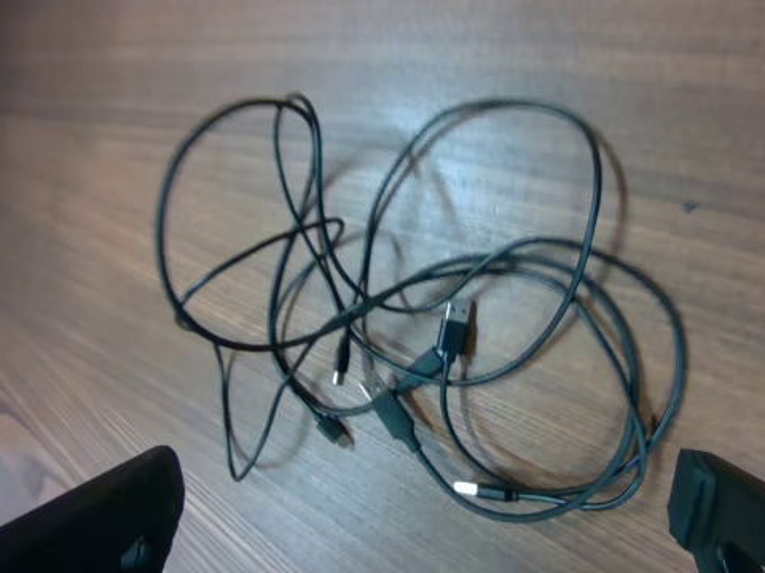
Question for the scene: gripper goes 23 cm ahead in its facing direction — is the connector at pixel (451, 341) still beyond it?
no

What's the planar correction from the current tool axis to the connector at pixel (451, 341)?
right: 0.8 cm, down: 6.9 cm

